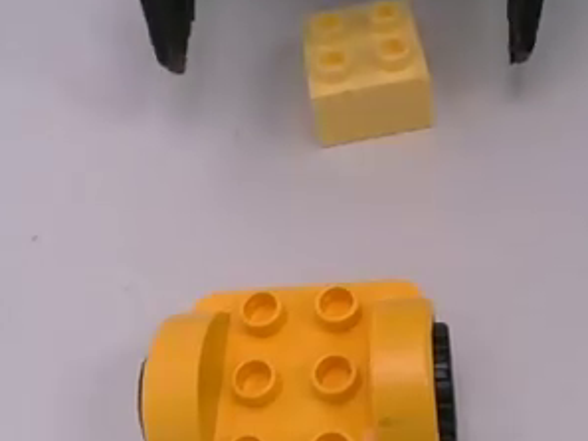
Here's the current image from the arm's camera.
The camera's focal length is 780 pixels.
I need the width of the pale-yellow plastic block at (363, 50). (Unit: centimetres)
3.1cm.

